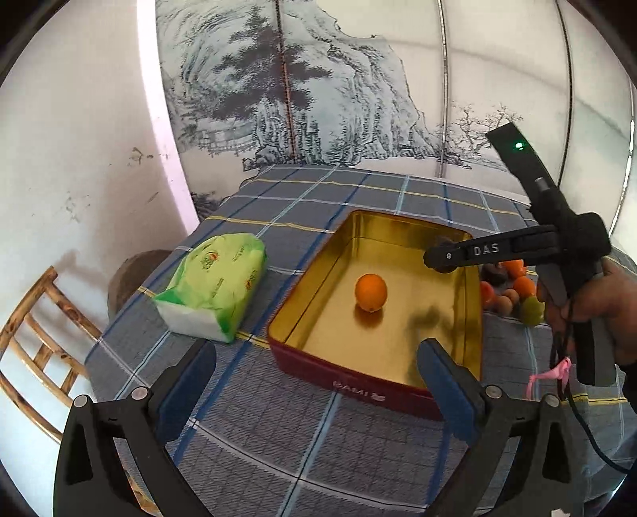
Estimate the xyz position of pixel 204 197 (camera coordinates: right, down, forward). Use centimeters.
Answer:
(-47.7, -30.6, 93.0)

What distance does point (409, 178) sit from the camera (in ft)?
1.925

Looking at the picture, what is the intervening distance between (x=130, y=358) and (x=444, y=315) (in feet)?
1.238

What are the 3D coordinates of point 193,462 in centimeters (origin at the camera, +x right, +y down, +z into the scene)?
(-10.6, 16.4, 14.1)

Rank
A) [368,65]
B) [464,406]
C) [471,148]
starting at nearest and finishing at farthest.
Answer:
[464,406]
[368,65]
[471,148]

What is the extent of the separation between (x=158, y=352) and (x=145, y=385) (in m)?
0.046

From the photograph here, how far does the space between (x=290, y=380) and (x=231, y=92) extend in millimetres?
852

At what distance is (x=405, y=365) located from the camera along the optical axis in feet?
0.687

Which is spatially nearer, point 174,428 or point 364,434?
point 174,428

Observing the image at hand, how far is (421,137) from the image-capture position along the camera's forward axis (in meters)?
0.648

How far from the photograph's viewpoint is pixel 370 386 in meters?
0.163

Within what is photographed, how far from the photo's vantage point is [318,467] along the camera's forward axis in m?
0.144

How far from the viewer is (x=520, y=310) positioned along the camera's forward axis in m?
0.231

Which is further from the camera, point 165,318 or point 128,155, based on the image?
point 128,155

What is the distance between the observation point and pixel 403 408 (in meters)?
0.168

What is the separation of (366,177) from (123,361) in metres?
0.631

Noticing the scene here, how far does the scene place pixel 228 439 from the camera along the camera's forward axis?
16.2cm
